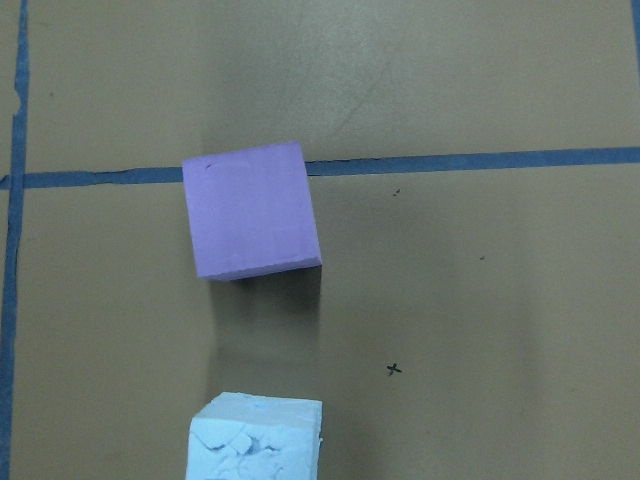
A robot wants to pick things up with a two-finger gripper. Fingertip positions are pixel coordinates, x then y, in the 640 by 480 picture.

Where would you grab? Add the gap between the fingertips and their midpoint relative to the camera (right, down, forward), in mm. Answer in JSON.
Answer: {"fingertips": [[185, 229], [333, 205]], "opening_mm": 83, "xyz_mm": [-34, -12, 256]}

